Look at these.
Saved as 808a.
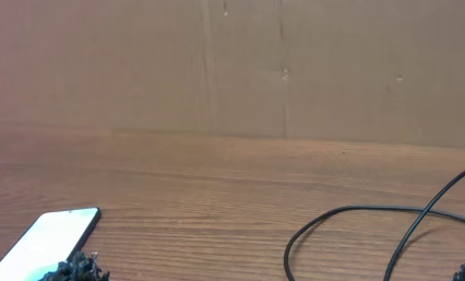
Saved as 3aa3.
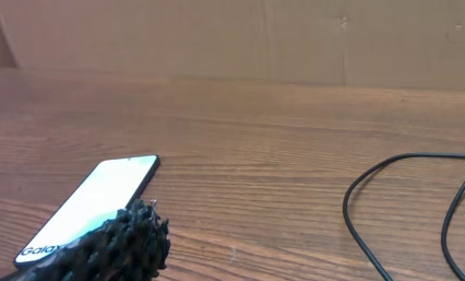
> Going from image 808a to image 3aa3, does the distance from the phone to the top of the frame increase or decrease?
decrease
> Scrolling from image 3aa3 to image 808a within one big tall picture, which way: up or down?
up
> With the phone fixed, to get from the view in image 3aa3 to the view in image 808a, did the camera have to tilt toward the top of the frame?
yes
